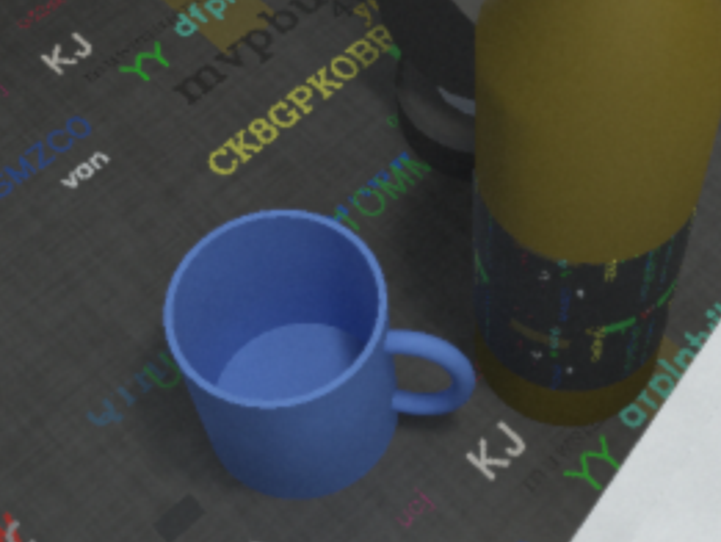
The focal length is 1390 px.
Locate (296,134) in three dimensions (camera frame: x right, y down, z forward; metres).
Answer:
(-0.033, -0.072, 0.735)

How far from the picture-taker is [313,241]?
0.60 m

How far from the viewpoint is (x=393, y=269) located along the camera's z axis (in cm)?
69.1

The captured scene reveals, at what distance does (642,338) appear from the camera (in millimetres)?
582

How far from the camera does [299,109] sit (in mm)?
743

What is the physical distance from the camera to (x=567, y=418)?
63.6 cm

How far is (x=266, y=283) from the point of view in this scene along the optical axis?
637mm

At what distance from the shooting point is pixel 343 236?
0.58 metres

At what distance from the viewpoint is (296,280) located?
2.094ft

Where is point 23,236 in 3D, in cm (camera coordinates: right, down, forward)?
(-17.1, -1.8, 71.6)

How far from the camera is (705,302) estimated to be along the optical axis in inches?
26.38
